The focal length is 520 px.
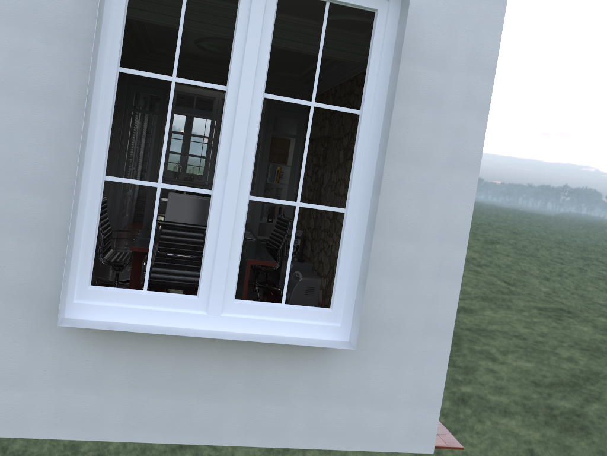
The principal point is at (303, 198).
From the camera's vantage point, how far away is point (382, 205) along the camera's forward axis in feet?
10.0

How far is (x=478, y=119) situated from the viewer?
3.14m

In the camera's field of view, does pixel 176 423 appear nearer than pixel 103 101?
No

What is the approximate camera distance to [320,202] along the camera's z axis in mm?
6836

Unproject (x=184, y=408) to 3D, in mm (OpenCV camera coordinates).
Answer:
(-660, 1166, 2916)

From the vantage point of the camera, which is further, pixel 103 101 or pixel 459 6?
pixel 459 6

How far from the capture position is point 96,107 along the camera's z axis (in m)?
2.58

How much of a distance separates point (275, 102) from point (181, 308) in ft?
19.7

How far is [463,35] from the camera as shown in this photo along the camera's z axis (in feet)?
10.1

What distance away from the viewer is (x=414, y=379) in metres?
3.18

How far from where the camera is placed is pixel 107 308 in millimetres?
2663

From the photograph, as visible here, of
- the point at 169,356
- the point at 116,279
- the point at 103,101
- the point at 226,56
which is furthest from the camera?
the point at 226,56

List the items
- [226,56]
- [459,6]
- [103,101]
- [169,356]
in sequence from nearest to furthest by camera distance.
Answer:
1. [103,101]
2. [169,356]
3. [459,6]
4. [226,56]

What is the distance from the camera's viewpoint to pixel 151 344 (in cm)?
285

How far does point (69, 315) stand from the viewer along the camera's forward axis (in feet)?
8.63

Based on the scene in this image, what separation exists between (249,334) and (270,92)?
19.8 ft

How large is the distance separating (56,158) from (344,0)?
5.63ft

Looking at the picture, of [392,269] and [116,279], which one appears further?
[116,279]

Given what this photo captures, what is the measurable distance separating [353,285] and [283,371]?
0.65 metres

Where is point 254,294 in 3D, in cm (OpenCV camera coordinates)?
(-61, 120, 659)

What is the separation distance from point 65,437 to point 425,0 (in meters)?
3.12

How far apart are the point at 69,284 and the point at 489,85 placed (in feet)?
8.48

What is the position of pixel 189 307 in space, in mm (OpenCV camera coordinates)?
(-597, 573, 2760)
